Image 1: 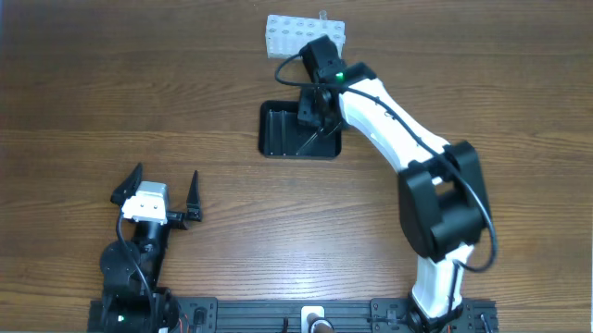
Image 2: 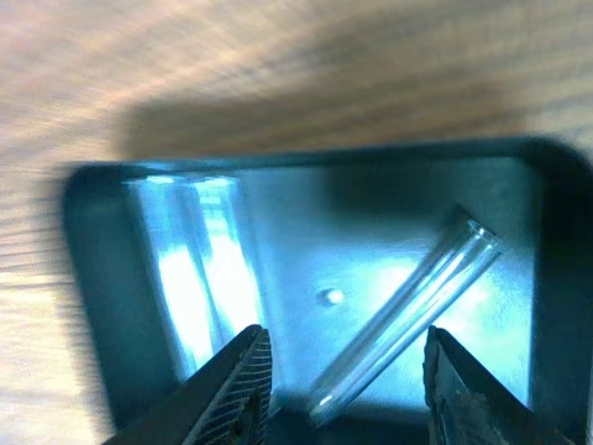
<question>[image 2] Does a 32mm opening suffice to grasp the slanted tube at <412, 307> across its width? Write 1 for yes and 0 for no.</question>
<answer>1</answer>
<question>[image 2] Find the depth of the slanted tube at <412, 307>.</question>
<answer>168mm</answer>
